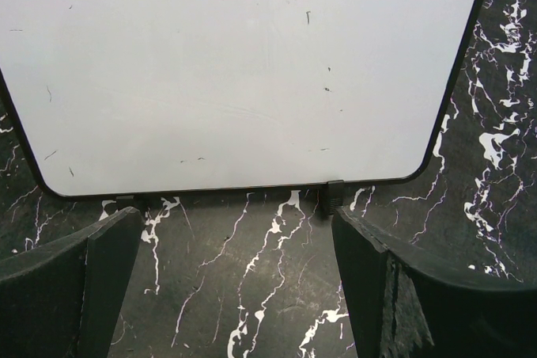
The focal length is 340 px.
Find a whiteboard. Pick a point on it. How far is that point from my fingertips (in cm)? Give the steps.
Where the fingertips would meet: pixel (234, 216), depth ≈ 14.9 cm
Whiteboard: pixel (209, 85), depth ≈ 21.9 cm
Forward = object depth - fingertip depth = 21.9 - 14.9 = 7.0 cm
Right of the fingertips ≈ -2.0 cm
Down from the fingertips ≈ -7.5 cm
Straight-line distance = sqrt(forward^2 + right^2 + down^2) = sqrt(7.0^2 + (-2.0)^2 + (-7.5)^2) = 10.5 cm
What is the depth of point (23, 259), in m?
0.09
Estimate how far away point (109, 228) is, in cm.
11.6
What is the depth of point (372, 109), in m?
0.24
